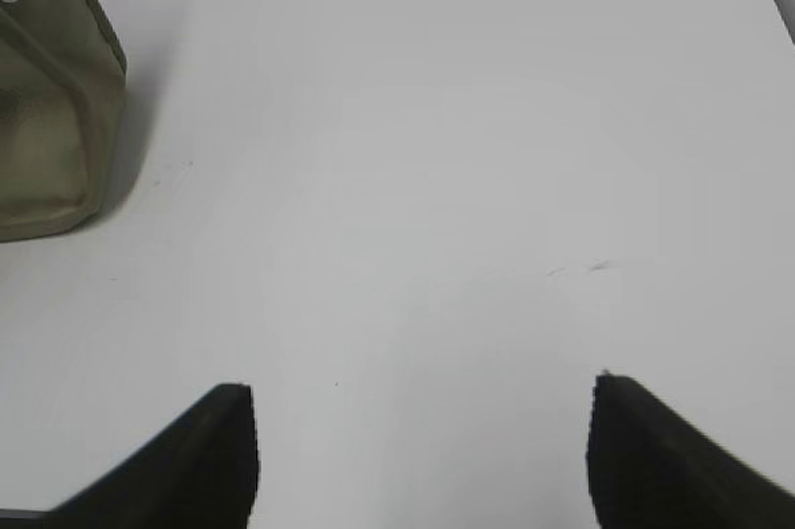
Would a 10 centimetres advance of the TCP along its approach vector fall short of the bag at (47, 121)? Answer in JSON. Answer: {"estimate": true}
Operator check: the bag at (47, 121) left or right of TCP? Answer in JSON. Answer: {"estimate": "left"}
